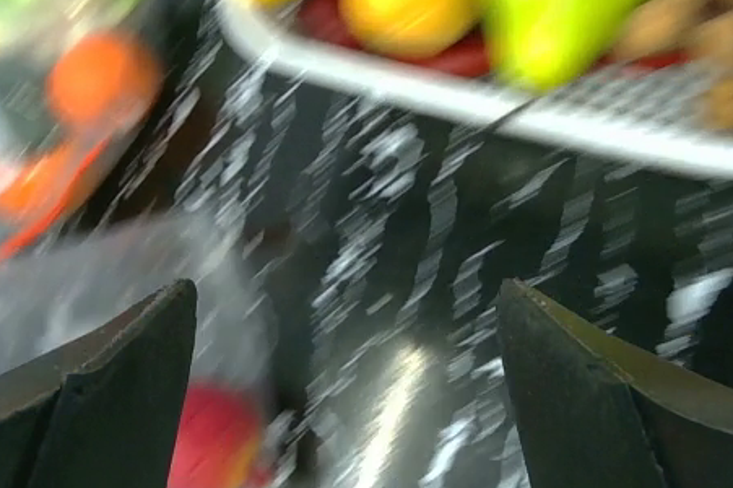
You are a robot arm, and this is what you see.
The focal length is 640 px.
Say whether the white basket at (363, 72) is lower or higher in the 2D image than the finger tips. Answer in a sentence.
The white basket at (363, 72) is higher in the 2D image.
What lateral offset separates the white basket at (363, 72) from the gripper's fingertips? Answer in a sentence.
To be in line with the white basket at (363, 72), the fingertips should slide 0.3 inches to the right.
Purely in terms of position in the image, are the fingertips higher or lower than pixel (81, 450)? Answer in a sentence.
In the image, the fingertips appear higher than pixel (81, 450).
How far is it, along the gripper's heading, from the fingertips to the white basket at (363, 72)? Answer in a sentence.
Counting only the direction the gripper points, the white basket at (363, 72) is ahead of the jaw tips by 7.3 inches.
